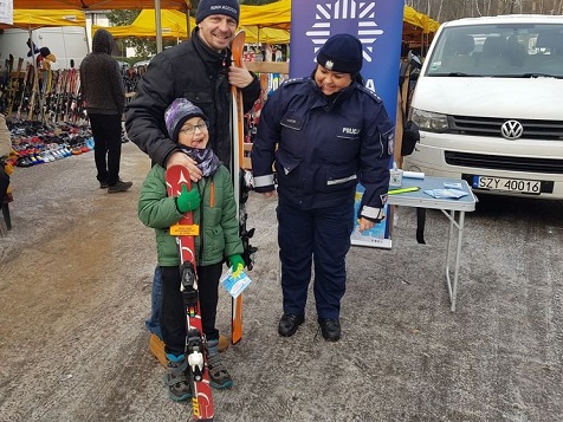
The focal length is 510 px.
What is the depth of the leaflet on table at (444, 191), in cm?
336.1
